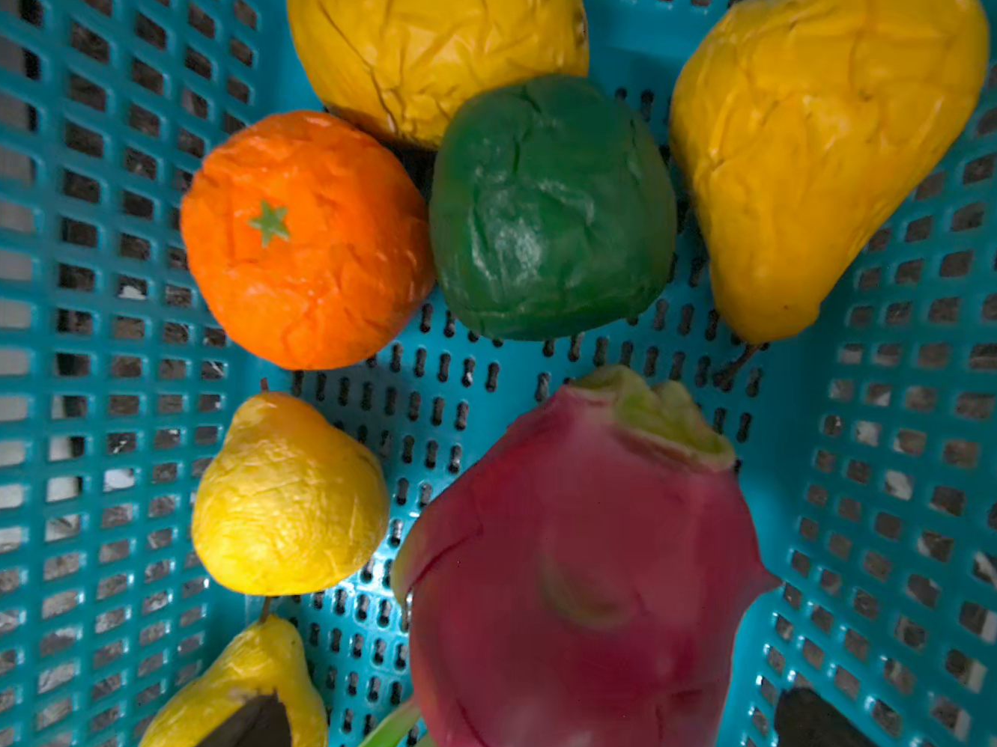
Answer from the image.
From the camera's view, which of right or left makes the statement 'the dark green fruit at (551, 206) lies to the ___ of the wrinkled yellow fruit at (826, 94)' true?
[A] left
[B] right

[A]

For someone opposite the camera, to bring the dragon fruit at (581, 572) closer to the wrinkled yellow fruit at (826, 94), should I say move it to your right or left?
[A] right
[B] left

[B]

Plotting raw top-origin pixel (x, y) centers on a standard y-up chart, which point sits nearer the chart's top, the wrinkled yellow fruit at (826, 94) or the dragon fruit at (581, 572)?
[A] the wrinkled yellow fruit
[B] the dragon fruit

[B]

